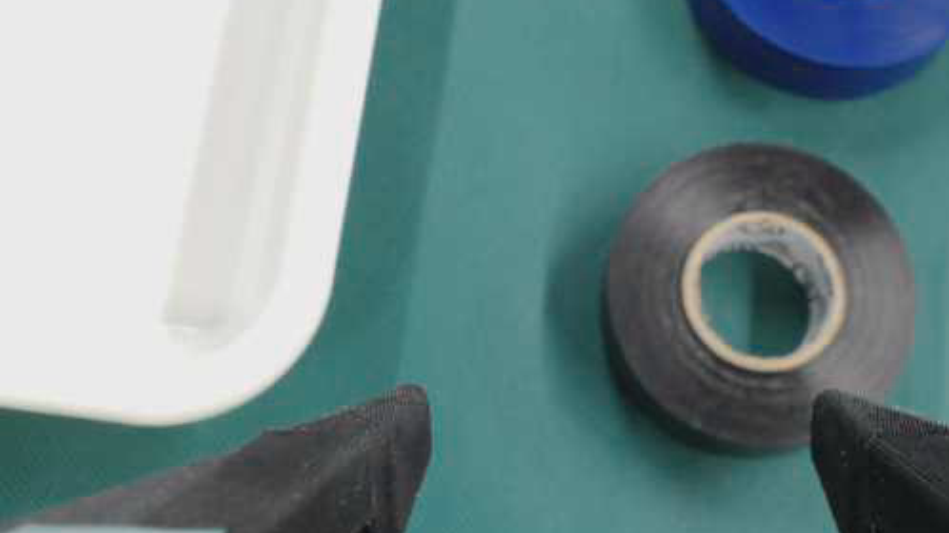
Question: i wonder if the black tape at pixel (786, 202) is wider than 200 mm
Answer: No

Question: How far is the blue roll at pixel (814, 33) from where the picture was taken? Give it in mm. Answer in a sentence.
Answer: The blue roll at pixel (814, 33) appears at a camera distance of 288 mm.

